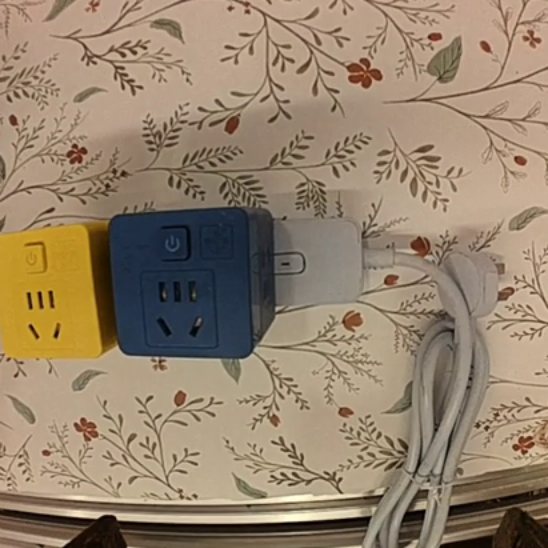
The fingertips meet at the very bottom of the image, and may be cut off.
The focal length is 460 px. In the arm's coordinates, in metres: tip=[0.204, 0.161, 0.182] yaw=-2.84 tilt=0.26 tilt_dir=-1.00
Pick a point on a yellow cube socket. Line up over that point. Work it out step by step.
Yellow cube socket: at (47, 291)
Spot straight below the gripper: (327, 345)
Offset right in the image: about -0.120 m
Offset up in the image: about 0.047 m
Image right, in the arm's axes = (cos(yaw), sin(yaw)) = (cos(-2.84), sin(-2.84)) = (-0.955, -0.297)
Image up, in the arm's axes = (-sin(yaw), cos(yaw)) = (0.297, -0.955)
Move = offset right * image right + offset up * image up = -0.120 * (-0.955, -0.297) + 0.047 * (0.297, -0.955) = (0.129, -0.009) m
Goal = tip + move = (0.204, 0.161) + (0.129, -0.009) = (0.333, 0.152) m
Distance to move = sqrt(0.129^2 + (-0.009)^2) = 0.129 m
Lined up before moving (within 0.02 m)? 0.129 >= 0.02, so no
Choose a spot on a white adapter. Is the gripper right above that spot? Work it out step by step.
White adapter: at (323, 263)
Spot straight below the gripper: (327, 345)
Offset right in the image: about -0.001 m
Offset up in the image: about 0.050 m
Image right, in the arm's axes = (cos(yaw), sin(yaw)) = (cos(-2.84), sin(-2.84)) = (-0.955, -0.297)
Image up, in the arm's axes = (-sin(yaw), cos(yaw)) = (0.297, -0.955)
Move = offset right * image right + offset up * image up = -0.001 * (-0.955, -0.297) + 0.050 * (0.297, -0.955) = (0.016, -0.047) m
Goal = tip + move = (0.204, 0.161) + (0.016, -0.047) = (0.220, 0.114) m
Distance to move = sqrt(0.016^2 + (-0.047)^2) = 0.050 m
Lined up (within 0.02 m)? 0.050 >= 0.02, so no
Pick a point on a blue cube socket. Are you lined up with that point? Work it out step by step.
Blue cube socket: at (192, 283)
Spot straight below the gripper: (327, 345)
Offset right in the image: about -0.049 m
Offset up in the image: about 0.048 m
Image right, in the arm's axes = (cos(yaw), sin(yaw)) = (cos(-2.84), sin(-2.84)) = (-0.955, -0.297)
Image up, in the arm's axes = (-sin(yaw), cos(yaw)) = (0.297, -0.955)
Move = offset right * image right + offset up * image up = -0.049 * (-0.955, -0.297) + 0.048 * (0.297, -0.955) = (0.061, -0.031) m
Goal = tip + move = (0.204, 0.161) + (0.061, -0.031) = (0.265, 0.130) m
Distance to move = sqrt(0.061^2 + (-0.031)^2) = 0.068 m
Lined up (within 0.02 m)? 0.068 >= 0.02, so no
